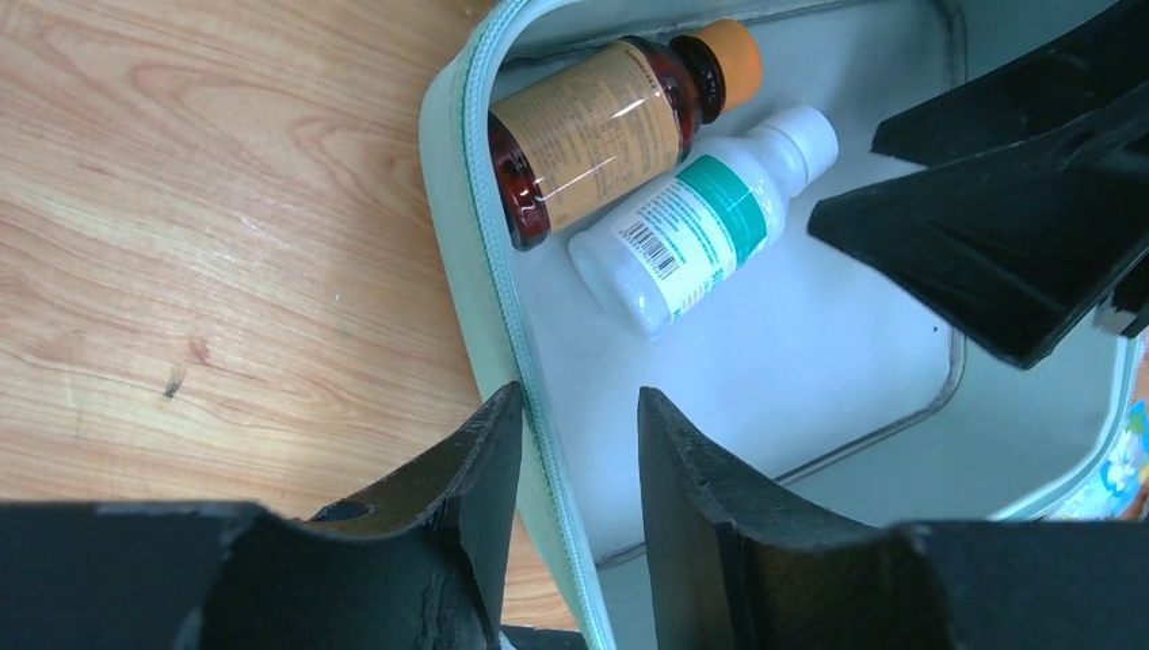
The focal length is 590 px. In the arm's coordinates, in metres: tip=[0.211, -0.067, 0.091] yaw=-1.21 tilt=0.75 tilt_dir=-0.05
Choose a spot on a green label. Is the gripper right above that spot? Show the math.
Green label: pixel (698, 224)
Spot straight below the gripper: (504, 332)
Gap right in the image ≈ 0.052 m
Gap up in the image ≈ 0.042 m
Image right, in the arm's axes = (cos(yaw), sin(yaw)) = (cos(-1.21), sin(-1.21)) = (0.353, -0.936)
Image up, in the arm's axes = (-sin(yaw), cos(yaw)) = (0.936, 0.353)
Move = gap right × image right + gap up × image up = 0.052 × (0.353, -0.936) + 0.042 × (0.936, 0.353) = (0.058, -0.034) m
New position = tip + move = (0.211, -0.067) + (0.058, -0.034) = (0.269, -0.101) m
Length of the move = √(0.058² + (-0.034)²) = 0.067 m
Lined up (within 0.02 m)? 0.067 ≥ 0.02, so no
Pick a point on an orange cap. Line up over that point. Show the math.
Orange cap: pixel (736, 64)
Spot straight below the gripper: (504, 332)
Gap right in the image ≈ 0.068 m
Gap up in the image ≈ 0.094 m
Image right, in the arm's axes = (cos(yaw), sin(yaw)) = (cos(-1.21), sin(-1.21)) = (0.353, -0.936)
Image up, in the arm's axes = (-sin(yaw), cos(yaw)) = (0.936, 0.353)
Move = gap right × image right + gap up × image up = 0.068 × (0.353, -0.936) + 0.094 × (0.936, 0.353) = (0.112, -0.030) m
New position = tip + move = (0.211, -0.067) + (0.112, -0.030) = (0.323, -0.097) m
Length of the move = √(0.112² + (-0.030)²) = 0.116 m
Lined up before moving (within 0.02 m)? 0.116 ≥ 0.02, so no
